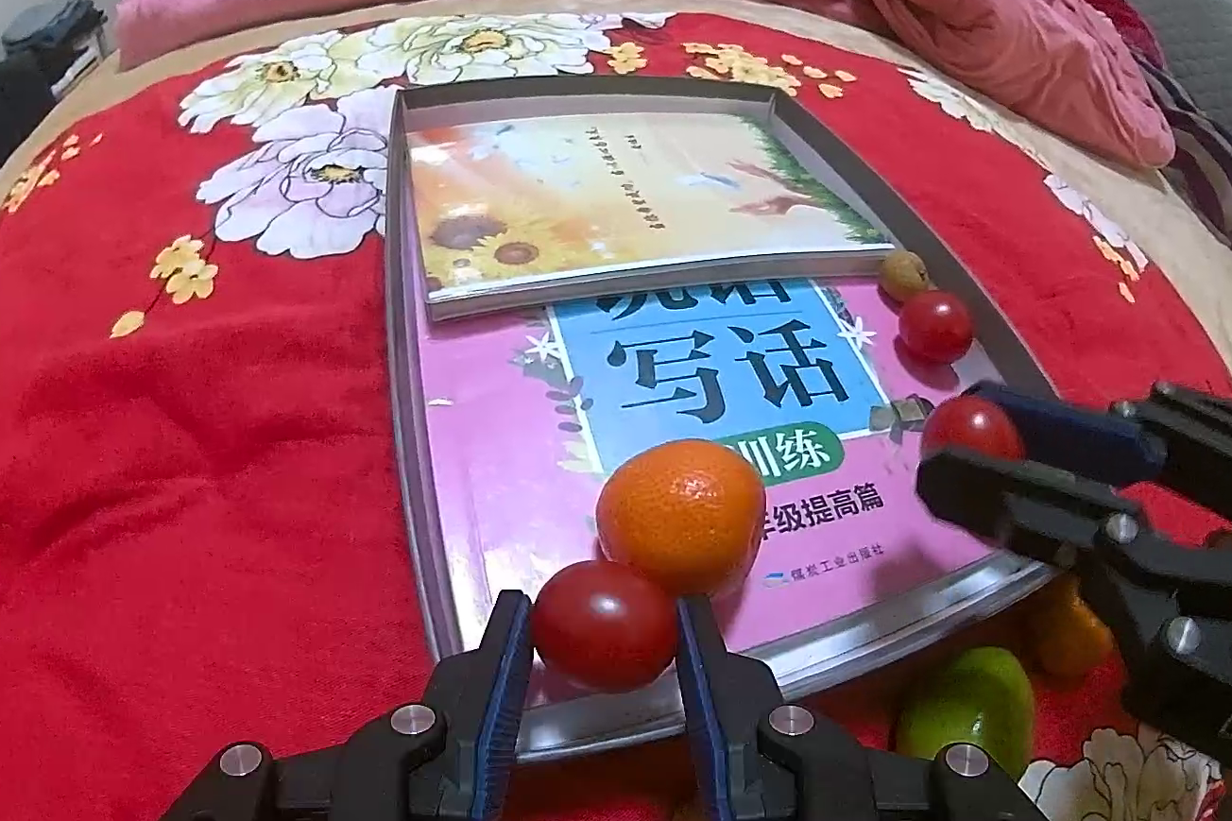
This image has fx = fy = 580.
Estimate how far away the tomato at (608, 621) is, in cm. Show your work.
True size ≈ 2.6 cm
Edges: (573, 682), (637, 572)
Size in the image = √((637 − 573)² + (682 − 572)²) = 127 px
Distance from the camera = focal length × true size / size in the image = 580 × 2.6 / 127 = 11.9 cm
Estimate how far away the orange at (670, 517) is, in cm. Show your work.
True size ≈ 3.9 cm
Edges: (597, 512), (763, 524)
Size in the image = √((763 − 597)² + (524 − 512)²) = 166 px
Distance from the camera = focal length × true size / size in the image = 580 × 3.9 / 166 = 13.6 cm
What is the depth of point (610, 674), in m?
0.11
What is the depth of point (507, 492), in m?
0.16
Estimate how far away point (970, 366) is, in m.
0.21
